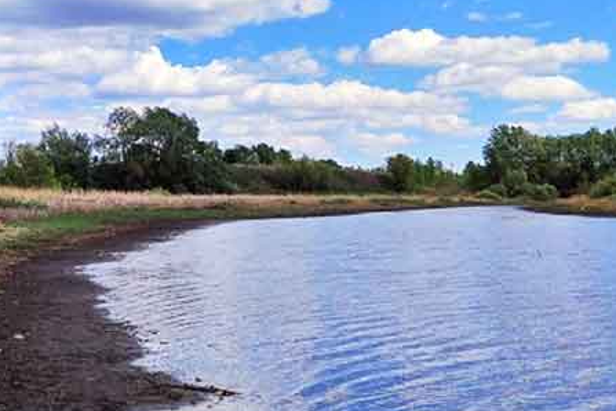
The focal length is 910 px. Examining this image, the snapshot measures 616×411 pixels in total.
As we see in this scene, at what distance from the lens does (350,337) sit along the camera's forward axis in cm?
1418

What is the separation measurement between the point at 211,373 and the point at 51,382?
2153mm

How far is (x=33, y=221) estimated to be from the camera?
1651 inches

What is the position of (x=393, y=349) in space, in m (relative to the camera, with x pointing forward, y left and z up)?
(13.19, -1.23, -2.07)

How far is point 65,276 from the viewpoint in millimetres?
22337

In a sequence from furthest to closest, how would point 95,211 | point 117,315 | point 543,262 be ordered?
point 95,211 > point 543,262 > point 117,315

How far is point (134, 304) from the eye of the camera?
18117 millimetres

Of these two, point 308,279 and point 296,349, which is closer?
point 296,349

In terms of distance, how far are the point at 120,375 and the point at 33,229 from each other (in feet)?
90.3

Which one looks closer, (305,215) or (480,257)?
(480,257)

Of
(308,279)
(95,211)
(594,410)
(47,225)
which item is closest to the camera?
(594,410)

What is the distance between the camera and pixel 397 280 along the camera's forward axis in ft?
74.0

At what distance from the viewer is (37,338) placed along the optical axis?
13106mm

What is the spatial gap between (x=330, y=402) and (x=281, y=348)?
3246 millimetres

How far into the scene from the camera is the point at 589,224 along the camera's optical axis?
182ft

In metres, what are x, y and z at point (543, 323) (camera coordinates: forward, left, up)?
(15.85, -4.05, -2.02)

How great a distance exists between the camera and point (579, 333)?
48.7 ft

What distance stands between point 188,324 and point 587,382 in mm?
6963

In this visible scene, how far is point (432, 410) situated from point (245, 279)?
1354 cm

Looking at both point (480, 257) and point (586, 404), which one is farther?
point (480, 257)

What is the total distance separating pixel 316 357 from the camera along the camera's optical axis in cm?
1254

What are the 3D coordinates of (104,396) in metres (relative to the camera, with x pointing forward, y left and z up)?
(9.78, 2.19, -2.05)

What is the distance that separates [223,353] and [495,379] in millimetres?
3812
